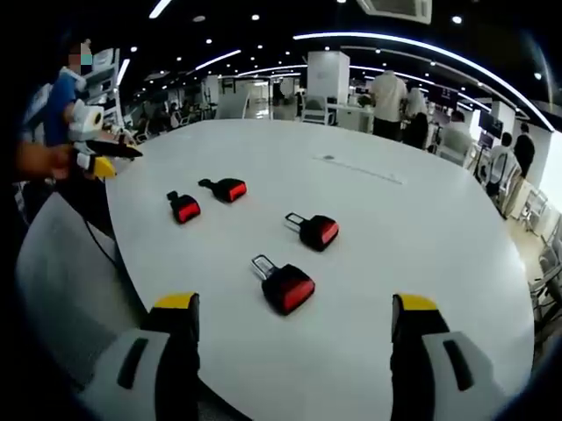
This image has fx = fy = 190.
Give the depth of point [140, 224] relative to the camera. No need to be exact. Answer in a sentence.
Its depth is about 31 cm.
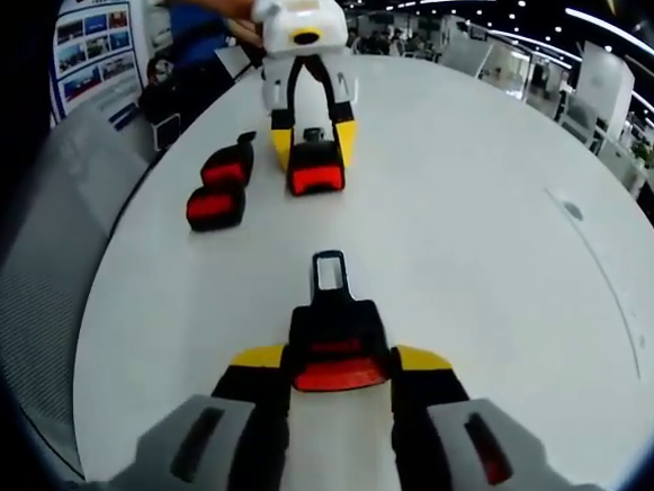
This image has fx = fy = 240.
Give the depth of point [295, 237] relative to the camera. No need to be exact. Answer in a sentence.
Its depth is about 19 cm.
